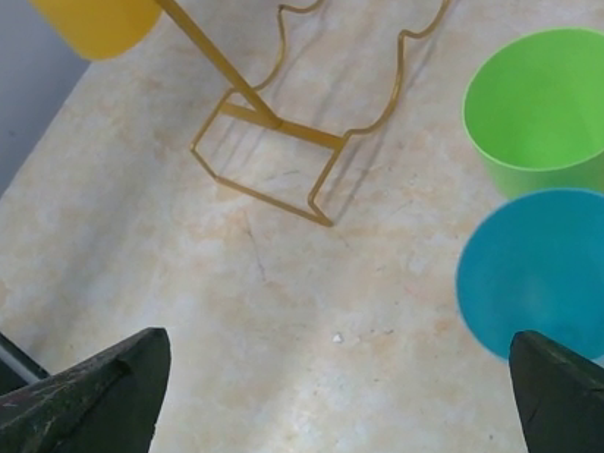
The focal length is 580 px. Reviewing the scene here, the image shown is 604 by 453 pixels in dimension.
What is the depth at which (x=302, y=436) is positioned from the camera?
0.428 meters

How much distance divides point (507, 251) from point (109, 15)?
0.313m

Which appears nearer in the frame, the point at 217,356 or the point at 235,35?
the point at 217,356

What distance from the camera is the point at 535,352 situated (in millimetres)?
125

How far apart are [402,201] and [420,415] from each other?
17.4 centimetres

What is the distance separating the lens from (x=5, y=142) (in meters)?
0.787

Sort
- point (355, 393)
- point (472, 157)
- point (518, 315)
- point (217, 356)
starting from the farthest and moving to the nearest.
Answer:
point (217, 356)
point (472, 157)
point (355, 393)
point (518, 315)

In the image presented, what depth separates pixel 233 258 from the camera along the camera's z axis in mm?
532

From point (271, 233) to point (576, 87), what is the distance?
292 mm

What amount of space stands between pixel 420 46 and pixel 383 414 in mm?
335

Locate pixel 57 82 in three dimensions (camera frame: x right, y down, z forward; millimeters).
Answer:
(-325, -191, 812)

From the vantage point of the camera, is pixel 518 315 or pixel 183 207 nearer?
pixel 518 315

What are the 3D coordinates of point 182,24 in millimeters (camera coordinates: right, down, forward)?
(-82, -140, 415)

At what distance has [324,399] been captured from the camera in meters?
0.432

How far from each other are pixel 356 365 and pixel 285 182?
0.629 feet

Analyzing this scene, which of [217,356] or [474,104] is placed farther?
[217,356]

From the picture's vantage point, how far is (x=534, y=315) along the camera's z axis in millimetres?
300

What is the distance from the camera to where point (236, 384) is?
474mm

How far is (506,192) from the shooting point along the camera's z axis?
0.978 ft

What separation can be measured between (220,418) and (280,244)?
0.156 metres

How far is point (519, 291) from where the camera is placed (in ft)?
0.938

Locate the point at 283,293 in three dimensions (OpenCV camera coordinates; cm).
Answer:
(-1.5, 5.8, 49.0)

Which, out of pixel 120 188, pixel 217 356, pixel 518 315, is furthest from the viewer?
pixel 120 188
